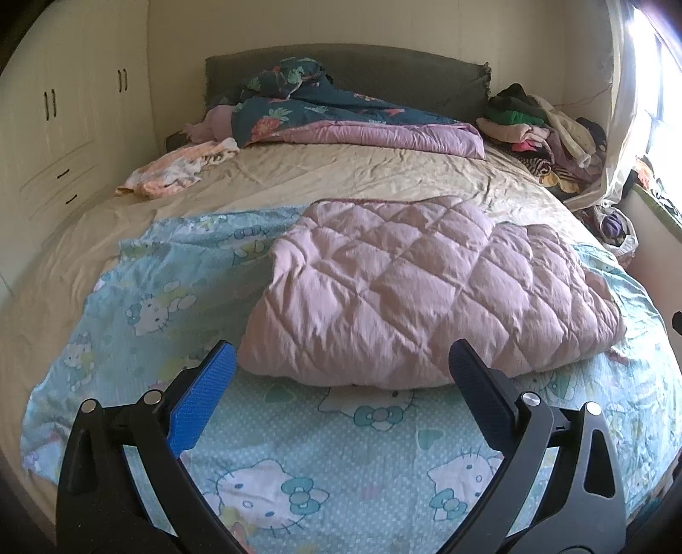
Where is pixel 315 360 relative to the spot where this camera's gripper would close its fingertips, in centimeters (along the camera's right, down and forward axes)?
(-2.1, 4.0, 8.3)

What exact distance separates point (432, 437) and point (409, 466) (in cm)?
3.9

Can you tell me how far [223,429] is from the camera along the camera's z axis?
21.4 cm

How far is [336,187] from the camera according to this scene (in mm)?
676

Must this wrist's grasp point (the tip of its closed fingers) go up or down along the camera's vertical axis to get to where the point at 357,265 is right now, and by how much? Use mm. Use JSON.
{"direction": "up", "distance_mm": 42}

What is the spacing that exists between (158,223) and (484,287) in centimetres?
69.0

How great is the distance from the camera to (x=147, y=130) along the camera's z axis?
1.698 m

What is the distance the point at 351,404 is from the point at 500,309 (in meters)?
0.178

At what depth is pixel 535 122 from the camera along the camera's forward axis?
1.139 metres

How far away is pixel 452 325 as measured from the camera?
0.708ft

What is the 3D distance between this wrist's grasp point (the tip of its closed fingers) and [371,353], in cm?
8.9

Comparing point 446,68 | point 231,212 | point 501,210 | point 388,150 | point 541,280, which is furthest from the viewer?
point 446,68

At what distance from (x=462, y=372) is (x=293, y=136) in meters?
1.157

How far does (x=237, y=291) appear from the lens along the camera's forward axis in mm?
367

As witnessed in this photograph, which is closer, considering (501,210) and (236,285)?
(236,285)

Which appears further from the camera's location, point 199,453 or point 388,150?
point 388,150

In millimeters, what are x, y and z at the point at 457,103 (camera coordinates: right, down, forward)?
(847, -1217, 1481)

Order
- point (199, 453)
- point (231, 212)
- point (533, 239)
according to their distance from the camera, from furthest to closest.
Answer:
1. point (231, 212)
2. point (533, 239)
3. point (199, 453)

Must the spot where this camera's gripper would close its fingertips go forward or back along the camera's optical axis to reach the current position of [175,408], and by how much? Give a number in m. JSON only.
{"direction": "back", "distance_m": 0.072}

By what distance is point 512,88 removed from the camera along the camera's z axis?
4.137 ft

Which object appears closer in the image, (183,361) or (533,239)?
(183,361)

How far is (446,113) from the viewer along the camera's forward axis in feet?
5.022

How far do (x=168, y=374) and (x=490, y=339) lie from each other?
35.8cm

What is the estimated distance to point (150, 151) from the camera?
182.6 centimetres

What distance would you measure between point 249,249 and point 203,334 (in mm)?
181

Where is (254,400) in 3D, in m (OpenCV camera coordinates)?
(-0.091, 0.137, 0.245)

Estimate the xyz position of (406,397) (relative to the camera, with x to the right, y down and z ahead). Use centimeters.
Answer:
(7.1, 13.5, 25.2)
